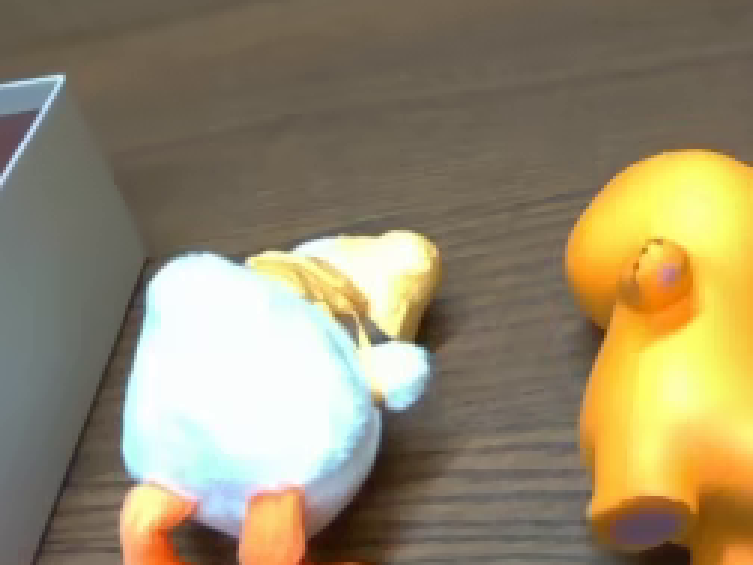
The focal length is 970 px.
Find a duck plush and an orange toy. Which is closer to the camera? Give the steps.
Duck plush: at (276, 354), depth: about 26.3 cm
Orange toy: at (730, 446), depth: about 21.7 cm
Compare the depths: 21.7 < 26.3
Closer to the camera: orange toy
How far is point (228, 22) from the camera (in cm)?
60.0
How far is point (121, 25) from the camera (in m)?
0.632
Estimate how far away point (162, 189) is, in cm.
46.0
